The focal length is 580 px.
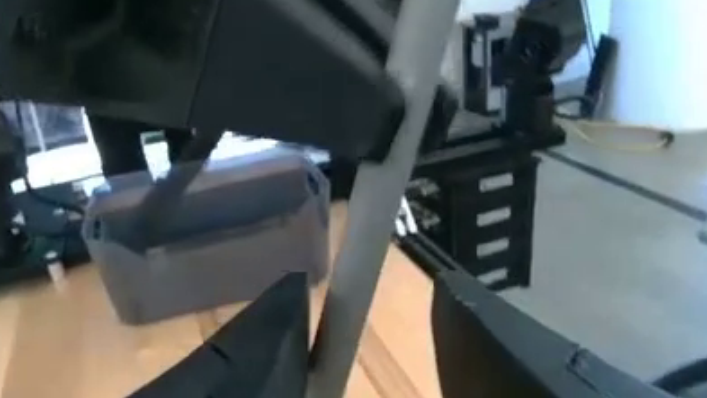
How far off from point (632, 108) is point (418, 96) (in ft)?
10.288

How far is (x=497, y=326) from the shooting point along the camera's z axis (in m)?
0.079

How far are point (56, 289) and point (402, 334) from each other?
0.317m

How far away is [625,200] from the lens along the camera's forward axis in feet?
7.438

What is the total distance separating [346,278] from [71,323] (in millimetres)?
442

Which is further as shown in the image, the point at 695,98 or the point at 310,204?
the point at 695,98

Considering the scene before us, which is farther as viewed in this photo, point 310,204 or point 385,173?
point 310,204

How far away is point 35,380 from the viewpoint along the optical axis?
401 millimetres

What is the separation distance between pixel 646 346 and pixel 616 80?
5.870 ft

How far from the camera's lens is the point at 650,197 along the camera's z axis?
2.268 m

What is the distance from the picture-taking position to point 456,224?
0.694 metres

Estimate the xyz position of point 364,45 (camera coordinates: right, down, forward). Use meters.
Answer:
(0.002, -0.028, 0.107)

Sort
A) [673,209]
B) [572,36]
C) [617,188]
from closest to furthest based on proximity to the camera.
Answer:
[572,36], [673,209], [617,188]

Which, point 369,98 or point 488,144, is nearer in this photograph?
point 369,98

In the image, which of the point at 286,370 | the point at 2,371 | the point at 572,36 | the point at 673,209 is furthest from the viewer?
the point at 673,209

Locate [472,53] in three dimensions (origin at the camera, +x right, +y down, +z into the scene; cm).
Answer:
(68.0, -84.2, 340.1)

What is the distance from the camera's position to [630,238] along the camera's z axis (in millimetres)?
1993

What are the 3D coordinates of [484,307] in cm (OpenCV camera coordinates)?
(1.9, 1.6, 8.7)

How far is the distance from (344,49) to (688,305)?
1.830m

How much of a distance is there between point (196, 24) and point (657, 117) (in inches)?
122.89

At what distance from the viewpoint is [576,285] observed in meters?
1.776

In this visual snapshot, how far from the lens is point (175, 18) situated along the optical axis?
0.106 meters

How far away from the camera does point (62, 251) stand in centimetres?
53.6
